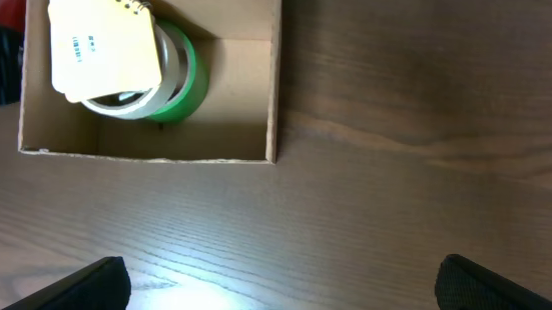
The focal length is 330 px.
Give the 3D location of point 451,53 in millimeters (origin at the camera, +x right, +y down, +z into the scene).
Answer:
(185, -107, 340)

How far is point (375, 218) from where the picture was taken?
1.092 feet

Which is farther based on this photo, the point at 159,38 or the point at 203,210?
the point at 203,210

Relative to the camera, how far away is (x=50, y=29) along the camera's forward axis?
260 mm

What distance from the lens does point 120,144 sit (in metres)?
0.341

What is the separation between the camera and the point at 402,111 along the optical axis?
338 millimetres

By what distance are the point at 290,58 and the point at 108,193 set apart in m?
0.237

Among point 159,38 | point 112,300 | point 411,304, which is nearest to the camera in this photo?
point 112,300

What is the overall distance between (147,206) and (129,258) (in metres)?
0.057

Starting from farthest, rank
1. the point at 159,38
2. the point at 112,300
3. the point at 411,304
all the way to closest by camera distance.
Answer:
1. the point at 411,304
2. the point at 159,38
3. the point at 112,300

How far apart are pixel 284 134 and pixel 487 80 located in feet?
0.725

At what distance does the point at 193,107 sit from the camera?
0.328 metres

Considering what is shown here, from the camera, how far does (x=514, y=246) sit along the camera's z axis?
328mm

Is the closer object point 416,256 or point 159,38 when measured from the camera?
point 159,38

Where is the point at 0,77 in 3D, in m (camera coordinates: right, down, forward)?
(-0.230, -0.065, 0.274)

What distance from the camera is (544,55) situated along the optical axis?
1.106 feet

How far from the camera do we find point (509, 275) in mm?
326

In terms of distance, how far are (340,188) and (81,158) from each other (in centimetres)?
27.3

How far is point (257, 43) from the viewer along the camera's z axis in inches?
13.46

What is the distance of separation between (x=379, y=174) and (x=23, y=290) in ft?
1.282

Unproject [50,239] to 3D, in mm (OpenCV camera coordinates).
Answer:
(-237, 89, 340)

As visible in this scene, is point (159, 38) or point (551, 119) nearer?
point (159, 38)

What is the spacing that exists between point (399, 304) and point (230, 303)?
17.4 centimetres
